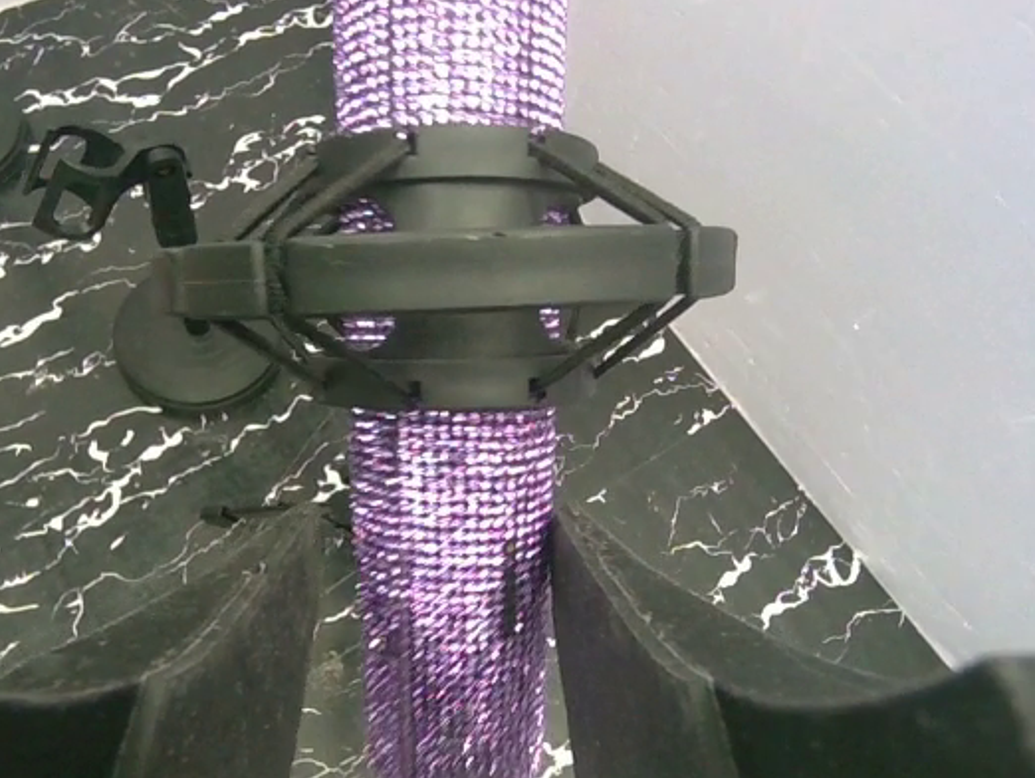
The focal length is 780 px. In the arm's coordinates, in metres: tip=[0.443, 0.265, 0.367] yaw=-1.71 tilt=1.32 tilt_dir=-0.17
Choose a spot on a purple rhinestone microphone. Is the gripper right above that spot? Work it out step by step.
Purple rhinestone microphone: pixel (451, 24)
Spot straight below the gripper: (433, 524)
Error right in the image ≈ -0.005 m (measured in the arm's xy plane; from this camera angle, the point appears right of the landing spot)
Error up in the image ≈ 0.060 m
Image right, in the arm's axes = (cos(yaw), sin(yaw)) = (cos(-1.71), sin(-1.71)) = (-0.139, -0.990)
Image up, in the arm's axes = (-sin(yaw), cos(yaw)) = (0.990, -0.139)
Move = error right · image right + error up · image up = -0.005 · (-0.139, -0.990) + 0.060 · (0.990, -0.139) = (0.060, -0.003) m
New position = tip + move = (0.443, 0.265) + (0.060, -0.003) = (0.503, 0.262) m
Distance to move = √(0.060² + (-0.003)²) = 0.060 m
Lined up (within 0.02 m)? 0.060 ≥ 0.02, so no
